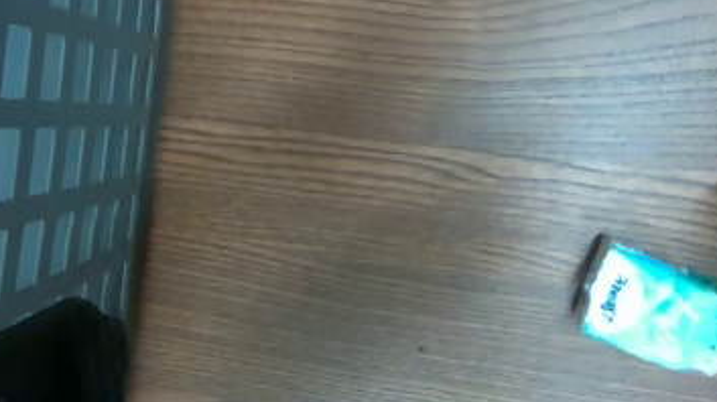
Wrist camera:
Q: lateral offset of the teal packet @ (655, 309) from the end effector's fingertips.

From here, 12.0 centimeters to the right.

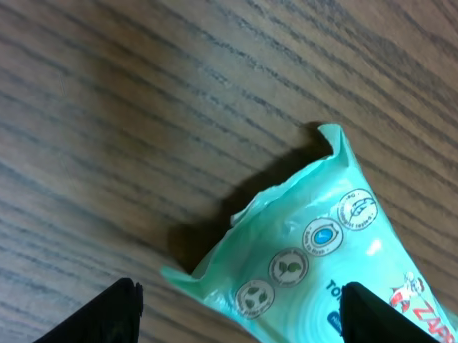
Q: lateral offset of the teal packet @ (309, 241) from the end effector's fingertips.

From here, 2.1 centimeters to the right.

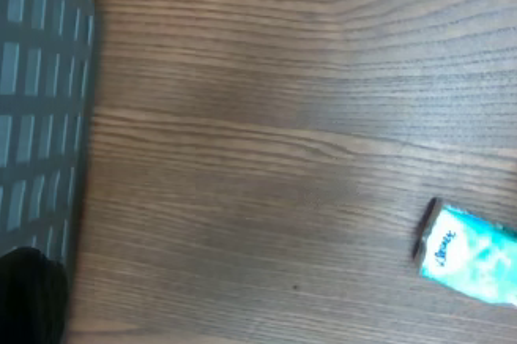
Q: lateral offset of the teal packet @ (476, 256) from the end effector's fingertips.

From here, 12.0 centimeters to the right.

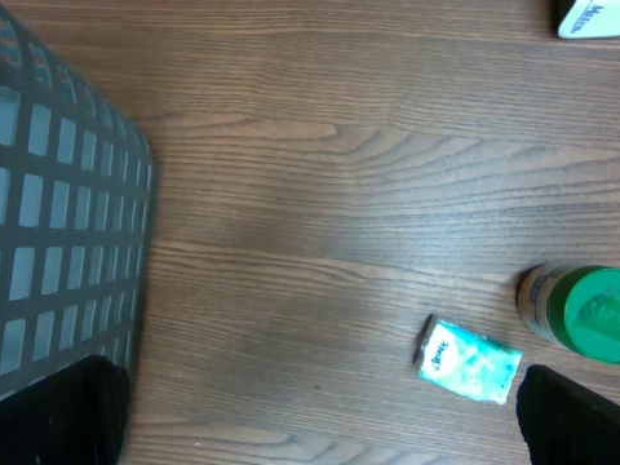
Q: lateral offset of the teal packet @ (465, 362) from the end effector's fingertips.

From here, 12.0 centimeters to the right.

